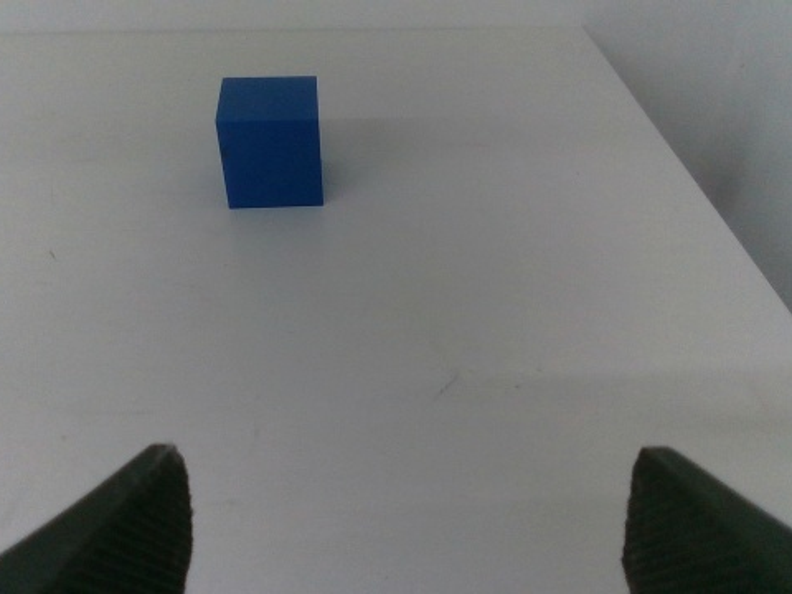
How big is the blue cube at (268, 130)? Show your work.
True span ≈ 6.9 cm
Opposite edges: (266, 78), (271, 206)
Span in the image = √((271 - 266)² + (206 - 78)²) = 128 px
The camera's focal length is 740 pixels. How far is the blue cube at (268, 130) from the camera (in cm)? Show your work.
Depth = focal length · true span / span in the image = 740 · 6.9 / 128 = 39.9 cm
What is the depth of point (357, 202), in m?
0.400
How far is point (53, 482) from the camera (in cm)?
25.8
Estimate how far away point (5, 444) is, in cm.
27.1
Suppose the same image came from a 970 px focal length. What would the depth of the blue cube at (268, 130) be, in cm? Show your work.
Depth = focal length · true span / span in the image = 970 · 6.9 / 128 = 52.3 cm
